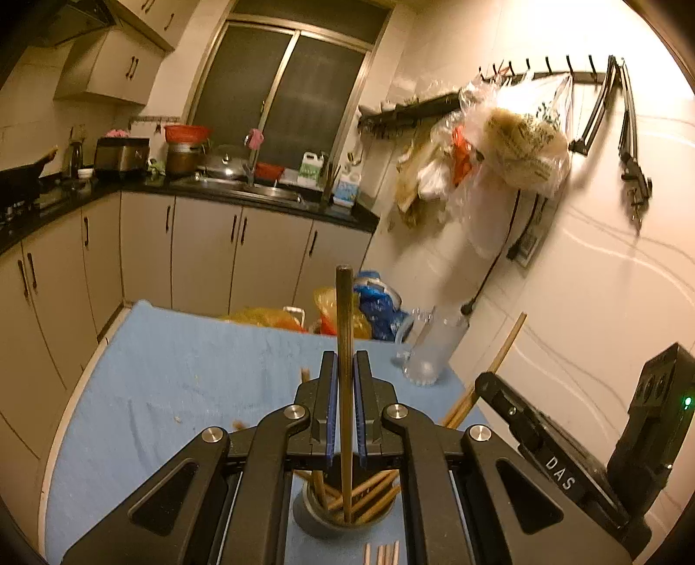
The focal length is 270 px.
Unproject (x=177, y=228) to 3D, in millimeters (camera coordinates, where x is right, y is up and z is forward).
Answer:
(-856, 313, 1143)

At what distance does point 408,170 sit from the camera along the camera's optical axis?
3.336 ft

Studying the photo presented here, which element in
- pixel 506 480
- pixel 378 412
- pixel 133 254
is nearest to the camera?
pixel 506 480

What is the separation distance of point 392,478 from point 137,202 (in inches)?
59.08

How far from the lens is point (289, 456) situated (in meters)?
0.07

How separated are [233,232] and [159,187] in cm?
47.7

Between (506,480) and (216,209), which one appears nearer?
(506,480)

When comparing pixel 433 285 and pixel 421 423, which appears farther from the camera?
pixel 433 285

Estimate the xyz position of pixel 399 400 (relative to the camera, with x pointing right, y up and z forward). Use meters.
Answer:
(0.096, -0.198, 0.449)

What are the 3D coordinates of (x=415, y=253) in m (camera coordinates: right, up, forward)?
(0.276, 0.147, 1.030)

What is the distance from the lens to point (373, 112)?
51.59 inches

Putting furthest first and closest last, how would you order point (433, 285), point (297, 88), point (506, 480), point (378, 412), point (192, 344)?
point (297, 88) > point (433, 285) > point (192, 344) > point (378, 412) > point (506, 480)

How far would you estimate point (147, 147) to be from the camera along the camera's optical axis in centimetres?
98.7

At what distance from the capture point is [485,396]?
6.08 inches

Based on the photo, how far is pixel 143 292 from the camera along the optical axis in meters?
1.24

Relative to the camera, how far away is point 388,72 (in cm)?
142.0

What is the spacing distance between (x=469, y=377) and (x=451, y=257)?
0.39 meters

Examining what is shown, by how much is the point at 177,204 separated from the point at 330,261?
2.879ft

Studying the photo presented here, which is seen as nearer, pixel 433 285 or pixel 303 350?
pixel 303 350

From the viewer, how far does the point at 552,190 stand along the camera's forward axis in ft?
1.41

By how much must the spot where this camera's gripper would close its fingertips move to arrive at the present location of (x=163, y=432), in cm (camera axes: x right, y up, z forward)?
(-22.9, -14.4, 11.3)

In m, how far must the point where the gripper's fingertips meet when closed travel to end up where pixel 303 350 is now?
0.38

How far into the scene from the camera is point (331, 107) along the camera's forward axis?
1575 millimetres

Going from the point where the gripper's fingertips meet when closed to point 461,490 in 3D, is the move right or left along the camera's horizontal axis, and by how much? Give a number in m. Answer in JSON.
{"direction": "right", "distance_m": 0.035}

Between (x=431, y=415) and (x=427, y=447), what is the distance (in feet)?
1.41

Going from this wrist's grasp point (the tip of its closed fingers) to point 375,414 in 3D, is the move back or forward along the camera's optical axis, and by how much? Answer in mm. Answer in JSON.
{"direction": "back", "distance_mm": 51}

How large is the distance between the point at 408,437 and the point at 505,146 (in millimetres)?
592
